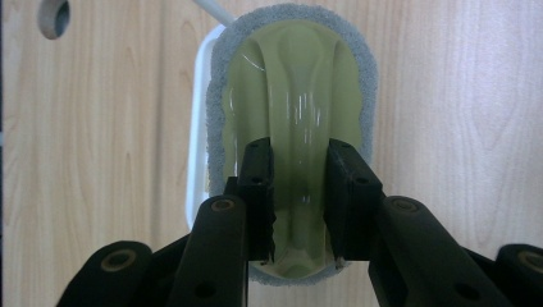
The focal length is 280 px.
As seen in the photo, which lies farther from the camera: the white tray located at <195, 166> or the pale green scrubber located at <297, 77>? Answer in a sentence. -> The white tray sits farther back.
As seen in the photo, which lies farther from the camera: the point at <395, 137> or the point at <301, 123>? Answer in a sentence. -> The point at <395, 137> sits farther back.
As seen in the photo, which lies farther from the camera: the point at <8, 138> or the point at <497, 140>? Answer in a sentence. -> The point at <8, 138> sits farther back.
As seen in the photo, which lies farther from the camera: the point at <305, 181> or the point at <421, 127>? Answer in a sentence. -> The point at <421, 127> sits farther back.
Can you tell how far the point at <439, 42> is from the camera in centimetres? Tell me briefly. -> Maybe 17.3 cm.
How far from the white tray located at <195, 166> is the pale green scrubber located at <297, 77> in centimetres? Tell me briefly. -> Close to 14.1 cm.
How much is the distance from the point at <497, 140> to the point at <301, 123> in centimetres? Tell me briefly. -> Straight line: 14.5 cm.
